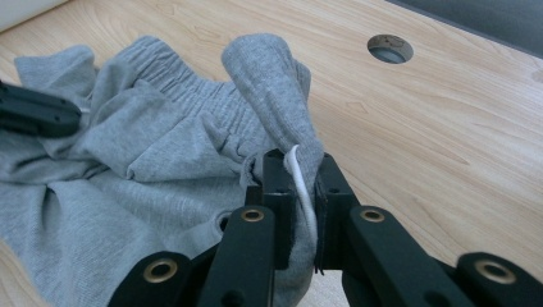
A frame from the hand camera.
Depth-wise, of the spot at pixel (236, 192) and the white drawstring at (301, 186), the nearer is the white drawstring at (301, 186).
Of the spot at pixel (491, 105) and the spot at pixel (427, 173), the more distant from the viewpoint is the spot at pixel (491, 105).
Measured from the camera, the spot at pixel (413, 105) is twenty-six centimetres away.
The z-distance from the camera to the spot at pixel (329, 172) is nine centimetres.
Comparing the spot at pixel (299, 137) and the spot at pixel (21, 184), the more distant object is the spot at pixel (21, 184).
